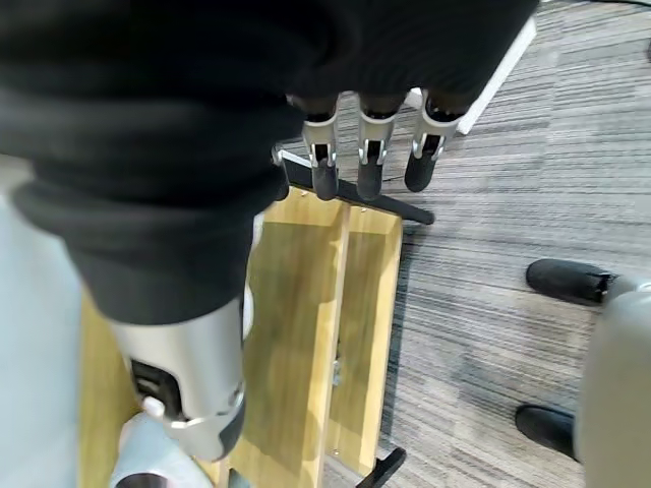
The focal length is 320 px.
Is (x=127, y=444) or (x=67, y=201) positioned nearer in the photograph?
(x=67, y=201)

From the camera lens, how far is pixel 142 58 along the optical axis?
0.129 ft

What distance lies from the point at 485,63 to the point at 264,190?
5.5 cm

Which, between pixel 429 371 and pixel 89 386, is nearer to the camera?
pixel 89 386

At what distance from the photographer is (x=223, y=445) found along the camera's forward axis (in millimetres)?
84

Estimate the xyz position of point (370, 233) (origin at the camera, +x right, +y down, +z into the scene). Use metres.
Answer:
(0.124, -0.056, 0.663)

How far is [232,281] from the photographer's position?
6.2 cm

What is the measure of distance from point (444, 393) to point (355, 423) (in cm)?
19.3

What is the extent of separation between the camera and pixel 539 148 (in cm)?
57.1

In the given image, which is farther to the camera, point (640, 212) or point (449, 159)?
point (449, 159)

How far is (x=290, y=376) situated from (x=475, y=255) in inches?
16.75

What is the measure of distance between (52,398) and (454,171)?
78.4 centimetres

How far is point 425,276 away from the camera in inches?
27.45

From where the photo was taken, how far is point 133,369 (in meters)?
0.065

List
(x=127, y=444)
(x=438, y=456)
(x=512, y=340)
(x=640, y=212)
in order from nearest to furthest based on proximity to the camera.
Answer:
(x=127, y=444)
(x=640, y=212)
(x=512, y=340)
(x=438, y=456)

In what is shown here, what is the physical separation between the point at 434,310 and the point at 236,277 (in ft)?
2.254

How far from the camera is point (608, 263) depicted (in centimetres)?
50.8

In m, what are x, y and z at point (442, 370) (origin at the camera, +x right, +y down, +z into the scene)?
(0.274, 0.228, 0.666)

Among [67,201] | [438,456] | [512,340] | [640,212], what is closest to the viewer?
[67,201]

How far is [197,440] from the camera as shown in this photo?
7.8cm

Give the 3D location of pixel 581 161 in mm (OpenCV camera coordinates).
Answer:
(451, -166, 533)

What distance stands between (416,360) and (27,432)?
0.670 m

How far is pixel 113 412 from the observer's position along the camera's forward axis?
1.570ft
